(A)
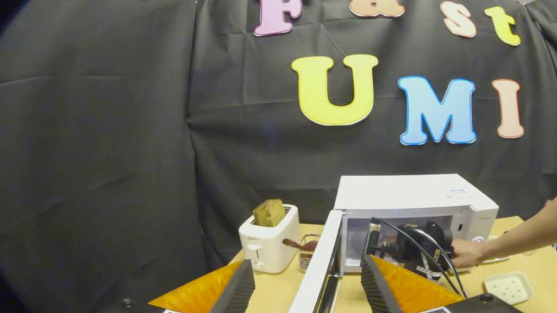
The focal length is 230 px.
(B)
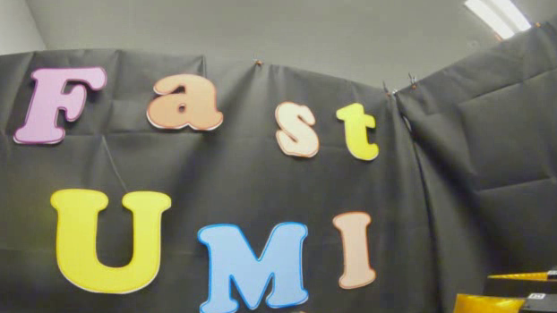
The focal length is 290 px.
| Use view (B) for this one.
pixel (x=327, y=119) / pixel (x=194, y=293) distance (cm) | 92 |
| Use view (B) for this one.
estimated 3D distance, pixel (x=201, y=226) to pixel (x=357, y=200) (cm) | 61 |
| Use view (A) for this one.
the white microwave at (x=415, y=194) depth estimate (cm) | 52 |
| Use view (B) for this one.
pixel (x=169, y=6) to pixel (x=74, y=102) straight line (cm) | 171 |
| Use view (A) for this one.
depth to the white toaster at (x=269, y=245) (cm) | 59 |
